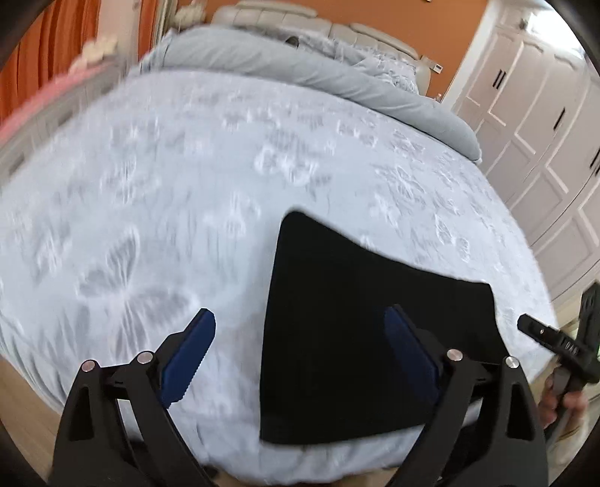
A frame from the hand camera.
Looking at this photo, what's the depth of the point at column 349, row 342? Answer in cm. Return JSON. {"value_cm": 20.7}
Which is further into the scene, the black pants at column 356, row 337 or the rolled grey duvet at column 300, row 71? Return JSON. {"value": "rolled grey duvet"}
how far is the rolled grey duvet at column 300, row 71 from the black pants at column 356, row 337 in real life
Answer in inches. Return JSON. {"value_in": 38.5}
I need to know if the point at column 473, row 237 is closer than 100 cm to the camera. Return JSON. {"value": true}
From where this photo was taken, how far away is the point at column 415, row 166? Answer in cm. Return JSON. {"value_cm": 57.1}
